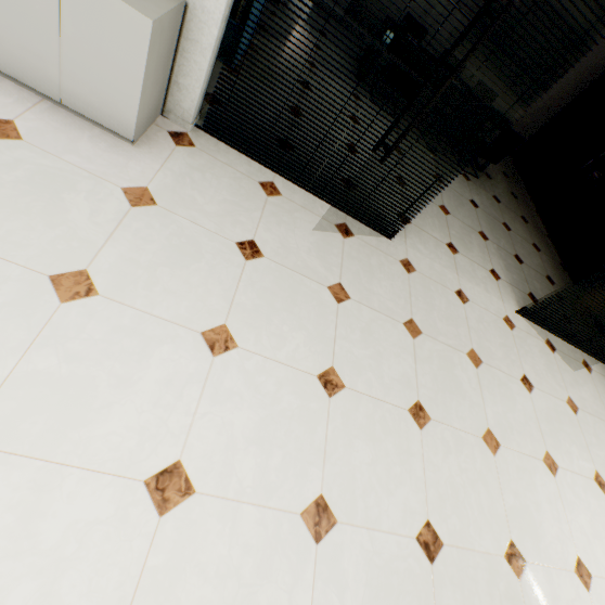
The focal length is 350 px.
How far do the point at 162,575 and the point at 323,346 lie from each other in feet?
4.60

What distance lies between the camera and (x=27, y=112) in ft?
7.04

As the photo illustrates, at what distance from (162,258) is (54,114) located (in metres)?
1.17

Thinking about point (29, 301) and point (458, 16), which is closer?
point (29, 301)

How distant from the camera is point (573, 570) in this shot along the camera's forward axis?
239 centimetres

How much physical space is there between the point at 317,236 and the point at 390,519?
2.05 m

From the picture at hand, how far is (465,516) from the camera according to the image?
219 cm

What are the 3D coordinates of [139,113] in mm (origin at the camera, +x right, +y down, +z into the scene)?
(-1020, -1191, 2239)

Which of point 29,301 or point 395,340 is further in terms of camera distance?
point 395,340

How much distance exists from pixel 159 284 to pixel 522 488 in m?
2.96

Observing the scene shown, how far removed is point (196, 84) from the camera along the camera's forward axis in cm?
251

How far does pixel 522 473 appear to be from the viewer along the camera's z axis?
265 centimetres

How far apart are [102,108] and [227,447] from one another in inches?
85.2

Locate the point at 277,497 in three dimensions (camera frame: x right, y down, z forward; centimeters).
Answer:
(-12, 95, 171)

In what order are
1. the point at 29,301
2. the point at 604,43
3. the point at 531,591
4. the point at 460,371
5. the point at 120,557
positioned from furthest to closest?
1. the point at 604,43
2. the point at 460,371
3. the point at 531,591
4. the point at 29,301
5. the point at 120,557

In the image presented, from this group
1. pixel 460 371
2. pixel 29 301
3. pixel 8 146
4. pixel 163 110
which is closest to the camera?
pixel 29 301

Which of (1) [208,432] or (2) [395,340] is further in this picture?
(2) [395,340]

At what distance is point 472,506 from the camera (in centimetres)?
225

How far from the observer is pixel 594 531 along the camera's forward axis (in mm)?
2723

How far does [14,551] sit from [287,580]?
1.04m

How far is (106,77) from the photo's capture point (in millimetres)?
2072

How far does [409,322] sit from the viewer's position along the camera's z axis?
115 inches

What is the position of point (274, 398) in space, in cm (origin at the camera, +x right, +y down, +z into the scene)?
(-15, 54, 197)
